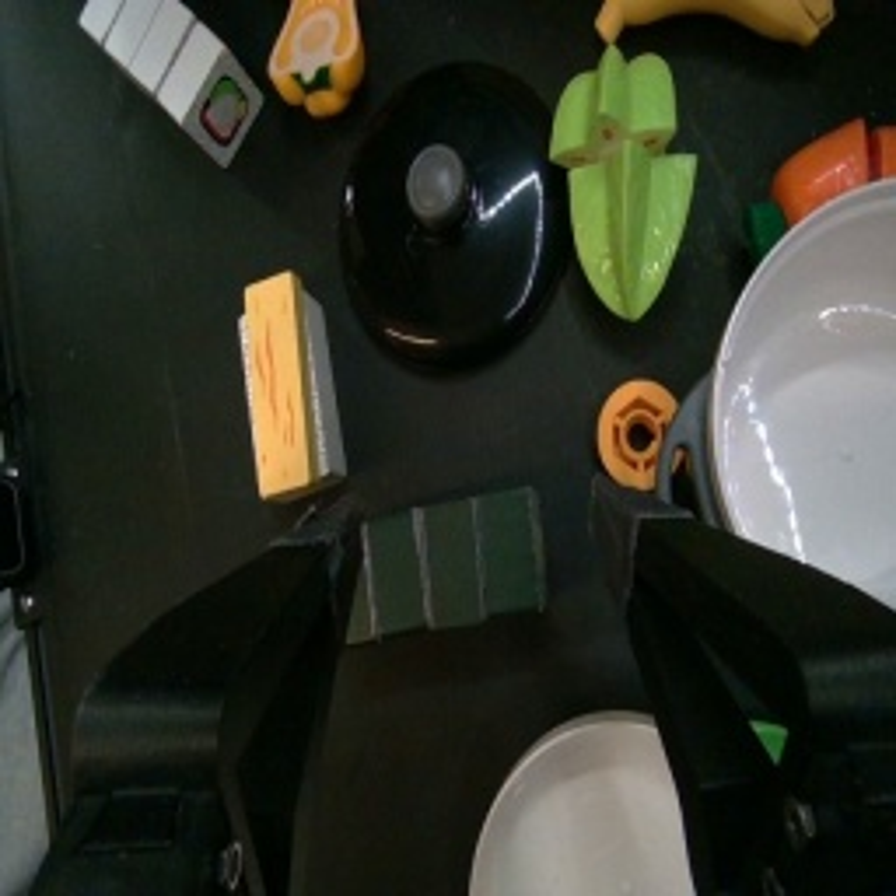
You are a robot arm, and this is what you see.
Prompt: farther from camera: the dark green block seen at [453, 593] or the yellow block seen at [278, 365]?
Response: yellow block

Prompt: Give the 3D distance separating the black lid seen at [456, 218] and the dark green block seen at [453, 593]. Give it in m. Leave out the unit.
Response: 0.124

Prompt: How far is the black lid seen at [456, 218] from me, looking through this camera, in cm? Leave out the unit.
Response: 24.8

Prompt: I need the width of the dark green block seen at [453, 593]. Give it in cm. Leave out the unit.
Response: 2.0

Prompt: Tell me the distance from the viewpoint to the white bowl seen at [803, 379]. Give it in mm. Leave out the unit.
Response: 224

